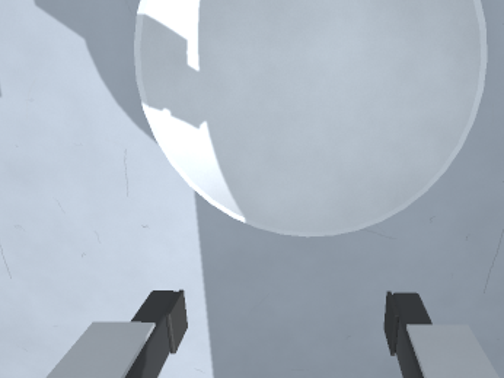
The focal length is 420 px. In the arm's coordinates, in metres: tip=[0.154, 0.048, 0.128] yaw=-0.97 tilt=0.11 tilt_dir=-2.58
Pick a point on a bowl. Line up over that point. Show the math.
Bowl: pixel (310, 50)
Spot straight below the gripper: (294, 219)
Offset right in the picture: about 0.010 m
Offset up in the picture: about 0.090 m
Picture right, in the arm's axes = (cos(yaw), sin(yaw)) = (cos(-0.97), sin(-0.97)) = (0.565, -0.825)
Picture up, in the arm's axes = (-sin(yaw), cos(yaw)) = (0.825, 0.565)
Move = offset right * picture right + offset up * picture up = 0.010 * (0.565, -0.825) + 0.090 * (0.825, 0.565) = (0.080, 0.043) m
Goal = tip + move = (0.154, 0.048) + (0.080, 0.043) = (0.234, 0.091) m
Distance to move = sqrt(0.080^2 + 0.043^2) = 0.091 m
Lined up before the move (within 0.02 m)? 0.091 >= 0.02, so no
